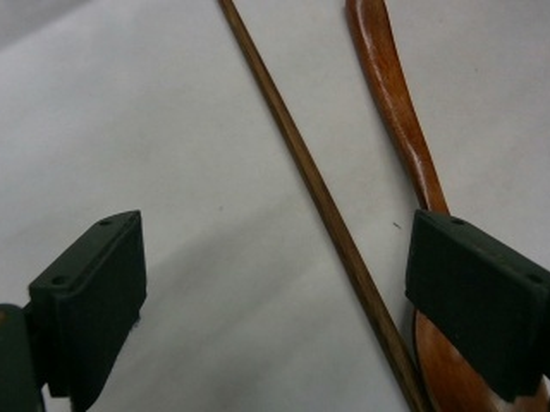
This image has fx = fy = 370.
What depth does the camera see the chopstick at (313, 184) at? Use a full sentence. -> In this image, the depth of the chopstick at (313, 184) is roughly 0.142 m.
What depth does the camera see the spoon at (397, 103) at? Use a full sentence. -> In this image, the depth of the spoon at (397, 103) is roughly 0.150 m.
What depth does the camera see the spot at pixel (62, 385) at? Use a full sentence. -> In this image, the depth of the spot at pixel (62, 385) is roughly 0.064 m.
What depth does the camera see the spot at pixel (57, 45) at? Use a full sentence. -> In this image, the depth of the spot at pixel (57, 45) is roughly 0.135 m.
What depth does the camera see the spot at pixel (471, 109) at? Use a full sentence. -> In this image, the depth of the spot at pixel (471, 109) is roughly 0.165 m.
What depth does the camera see the spot at pixel (74, 146) at? Use a full sentence. -> In this image, the depth of the spot at pixel (74, 146) is roughly 0.128 m.
Report the depth value at the spot at pixel (447, 201). Use a full sentence. -> Seen from the camera, the spot at pixel (447, 201) lies at a depth of 0.153 m.
Need the closer of the spot at pixel (502, 284) and the spot at pixel (358, 198) to the camera. Use a full sentence. -> Out of the spot at pixel (502, 284) and the spot at pixel (358, 198), closest to the camera is the spot at pixel (502, 284).
